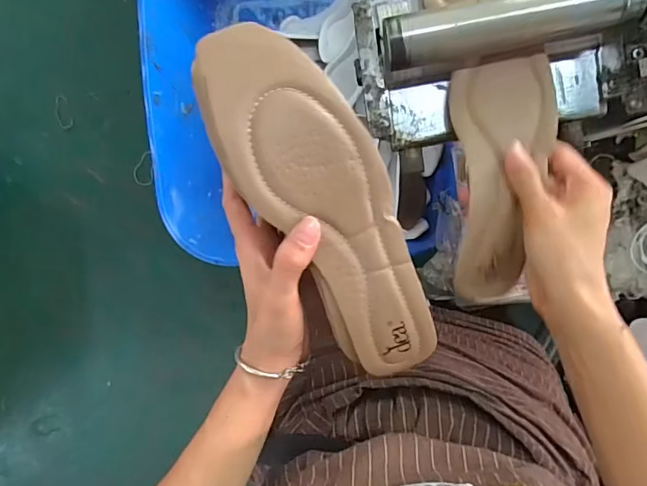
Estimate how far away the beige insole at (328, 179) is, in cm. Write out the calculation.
Edge pixels: (215, 31), (428, 357)
Real size: about 23.4 cm
Size in the image = sqrt((428 - 215)^2 + (357 - 31)^2) = 389 px
Focal length: about 470 px
Depth = focal length * real size / size in the image = 470 * 23.4 / 389 = 28.3 cm
